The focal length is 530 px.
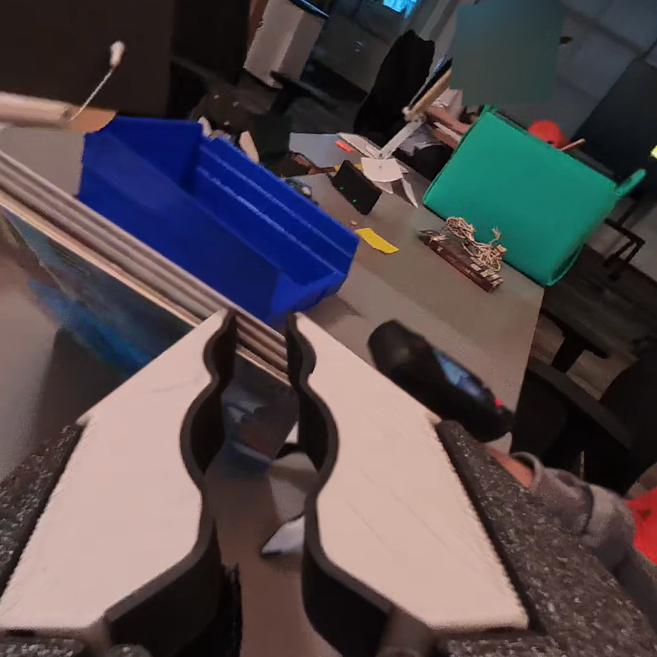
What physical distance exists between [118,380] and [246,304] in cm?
16.3

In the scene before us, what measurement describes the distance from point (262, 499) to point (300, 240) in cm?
39.9

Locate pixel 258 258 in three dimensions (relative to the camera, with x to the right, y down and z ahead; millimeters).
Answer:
(-72, -67, 516)

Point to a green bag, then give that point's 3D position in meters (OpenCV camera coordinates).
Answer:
(519,197), at (0.456, -0.316, 1.399)

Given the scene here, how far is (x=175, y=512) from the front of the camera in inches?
2.89

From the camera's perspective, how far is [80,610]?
5.9 cm

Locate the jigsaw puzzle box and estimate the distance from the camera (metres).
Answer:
(21, 183), 0.149 metres

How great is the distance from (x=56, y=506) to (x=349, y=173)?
46.03 inches

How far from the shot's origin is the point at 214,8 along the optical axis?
5.081 feet

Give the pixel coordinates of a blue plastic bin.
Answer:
[219, 211]

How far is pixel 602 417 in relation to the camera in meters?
1.007

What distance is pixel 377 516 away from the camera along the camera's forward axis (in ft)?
0.252

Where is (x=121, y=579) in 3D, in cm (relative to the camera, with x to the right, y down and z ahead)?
(-2.7, 3.2, 6.3)

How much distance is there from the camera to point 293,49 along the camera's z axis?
5197 mm

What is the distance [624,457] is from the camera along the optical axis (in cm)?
102.3

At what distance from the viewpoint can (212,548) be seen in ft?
0.231
